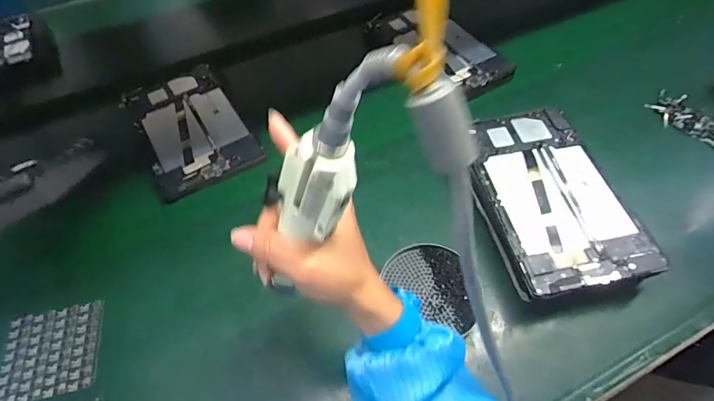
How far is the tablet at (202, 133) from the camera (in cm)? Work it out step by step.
Edges: (170, 80), (216, 183)
Real size ≈ 17.7 cm
Size in the image = √((216 - 170)² + (183 - 80)²) = 113 px
Focal length ≈ 420 px
Depth = focal length × real size / size in the image = 420 × 17.7 / 113 = 65.8 cm
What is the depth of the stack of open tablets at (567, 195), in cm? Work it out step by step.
Edges: (516, 114), (597, 288)
Real size ≈ 23.7 cm
Size in the image = √((597 - 516)² + (288 - 114)²) = 192 px
Depth = focal length × real size / size in the image = 420 × 23.7 / 192 = 51.8 cm
